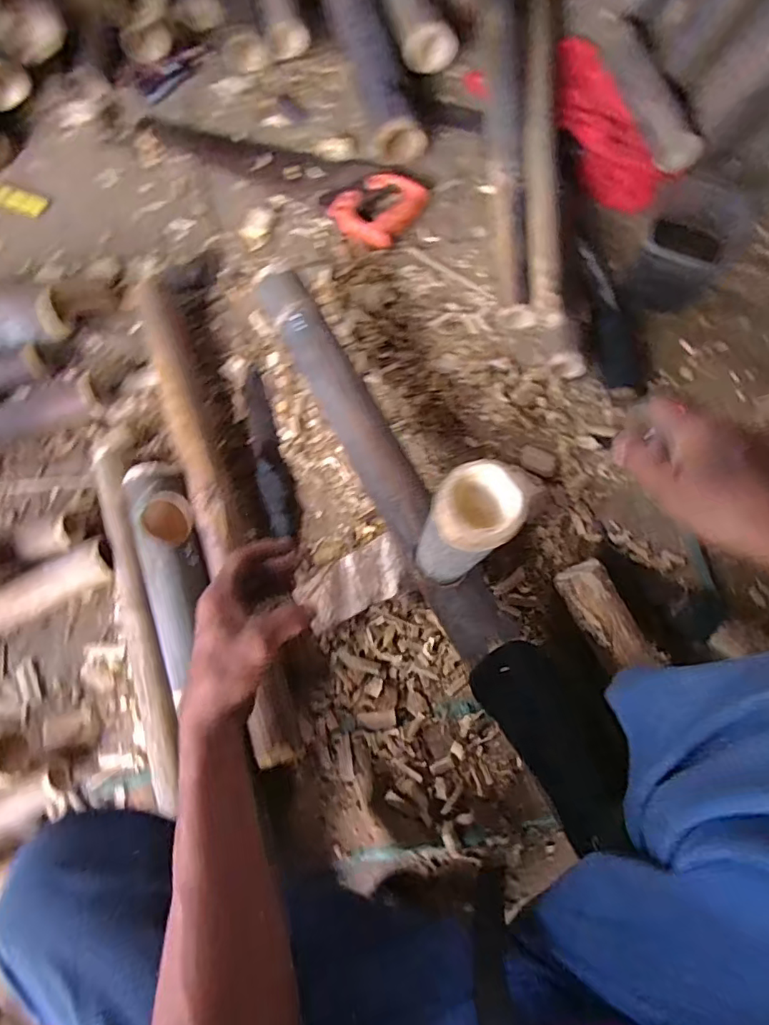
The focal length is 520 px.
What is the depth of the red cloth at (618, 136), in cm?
81.5
